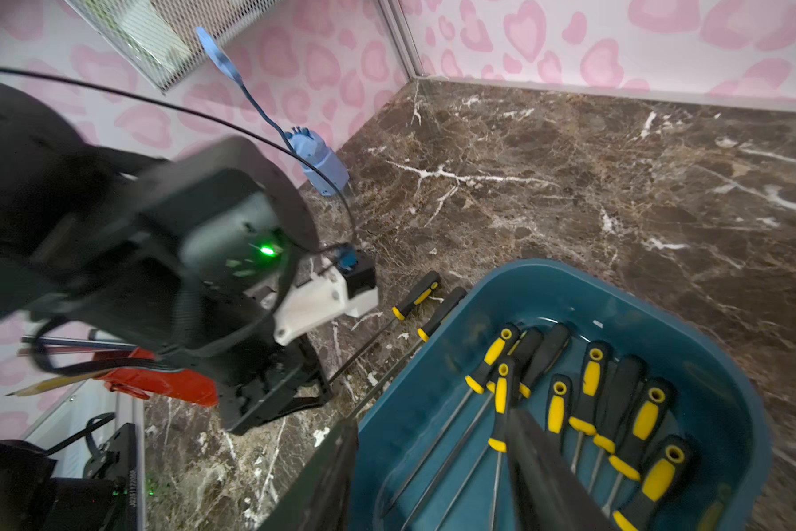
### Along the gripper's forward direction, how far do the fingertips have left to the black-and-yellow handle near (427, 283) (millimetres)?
214 mm

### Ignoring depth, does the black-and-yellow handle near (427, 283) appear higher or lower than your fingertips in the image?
higher

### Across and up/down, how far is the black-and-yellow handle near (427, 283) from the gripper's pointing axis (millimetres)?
left: 2 mm, down: 70 mm

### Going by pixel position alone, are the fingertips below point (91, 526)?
no

